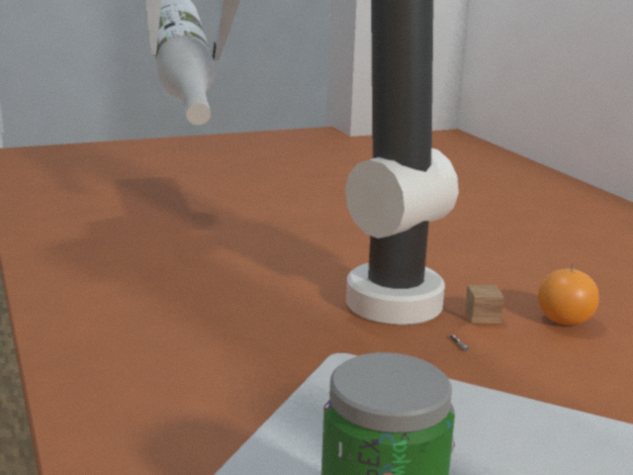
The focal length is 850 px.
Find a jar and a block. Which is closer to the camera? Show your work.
Jar: pixel (388, 418), depth ~ 50.5 cm
Block: pixel (484, 304), depth ~ 92.6 cm
Depths: 50.5 < 92.6
Answer: jar
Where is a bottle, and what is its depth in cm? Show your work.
Location: (185, 58)
Endpoints: (158, 68), (210, 55)
Size in pixels = sqrt((210 - 158)**2 + (68 - 55)**2) = 54 px
Physical size ~ 7.1 cm
Distance = focal length * physical size / size in pixels = 850 * 7.1 / 54 = 111.8 cm
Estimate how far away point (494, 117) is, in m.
1.703
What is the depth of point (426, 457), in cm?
51.7
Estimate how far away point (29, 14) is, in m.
3.183
